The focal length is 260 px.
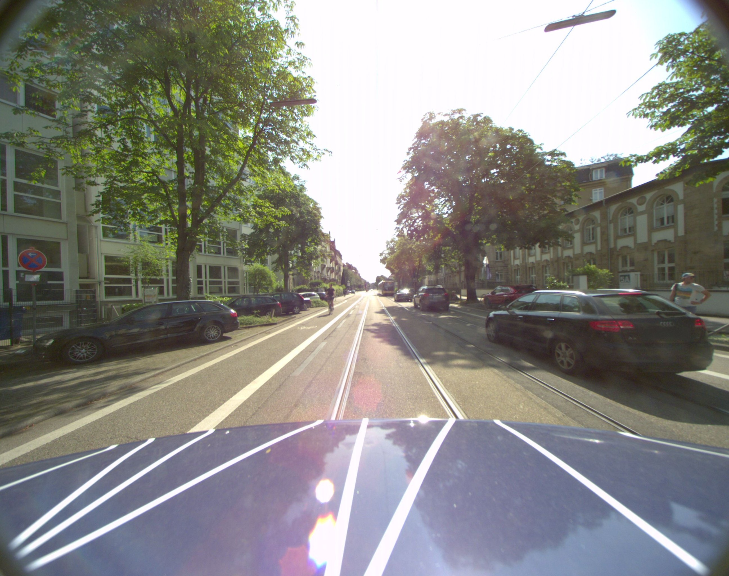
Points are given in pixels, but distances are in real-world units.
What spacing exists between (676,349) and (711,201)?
20.1 m

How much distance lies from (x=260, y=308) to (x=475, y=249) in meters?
17.2

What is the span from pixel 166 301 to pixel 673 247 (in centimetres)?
3396

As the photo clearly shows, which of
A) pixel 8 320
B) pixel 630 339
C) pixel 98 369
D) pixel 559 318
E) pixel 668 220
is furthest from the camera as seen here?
pixel 668 220

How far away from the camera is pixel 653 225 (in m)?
17.3

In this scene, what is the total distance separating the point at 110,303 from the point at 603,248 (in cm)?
3572

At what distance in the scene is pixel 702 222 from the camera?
14.7 m

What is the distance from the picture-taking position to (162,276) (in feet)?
60.6

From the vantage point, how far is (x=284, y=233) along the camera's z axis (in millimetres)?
19597

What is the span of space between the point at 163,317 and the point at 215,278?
21.6 metres

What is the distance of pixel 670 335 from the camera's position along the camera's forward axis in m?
3.31

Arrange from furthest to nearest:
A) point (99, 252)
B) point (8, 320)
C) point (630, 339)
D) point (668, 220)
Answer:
point (668, 220), point (99, 252), point (8, 320), point (630, 339)

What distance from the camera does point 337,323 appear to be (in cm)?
1298

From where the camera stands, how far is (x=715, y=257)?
1453 cm

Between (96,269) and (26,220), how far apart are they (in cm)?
527

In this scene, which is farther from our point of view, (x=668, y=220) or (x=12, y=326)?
(x=668, y=220)

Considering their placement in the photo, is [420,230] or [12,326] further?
[420,230]

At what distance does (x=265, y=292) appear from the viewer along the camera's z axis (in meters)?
28.6

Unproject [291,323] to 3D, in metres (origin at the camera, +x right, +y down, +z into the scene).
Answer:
(-4.04, 1.75, 13.87)

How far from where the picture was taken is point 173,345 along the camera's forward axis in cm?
755

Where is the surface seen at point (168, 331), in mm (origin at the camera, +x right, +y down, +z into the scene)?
(-5767, 1182, 7460)

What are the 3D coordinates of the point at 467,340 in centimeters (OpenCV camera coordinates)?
(314, 154, 789)

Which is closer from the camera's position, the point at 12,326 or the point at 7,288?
the point at 12,326
